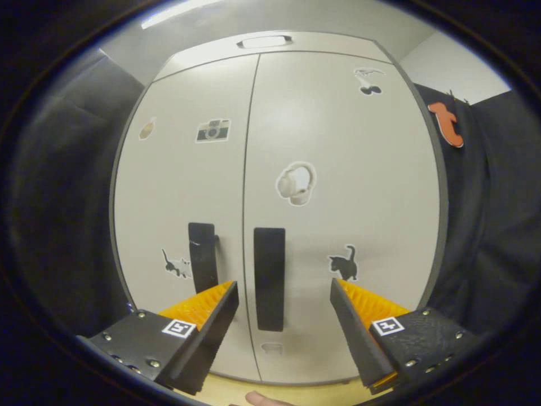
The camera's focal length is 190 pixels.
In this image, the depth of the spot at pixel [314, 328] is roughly 19 cm.
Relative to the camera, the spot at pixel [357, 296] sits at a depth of 11 cm.
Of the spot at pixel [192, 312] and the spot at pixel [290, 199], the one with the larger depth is the spot at pixel [290, 199].
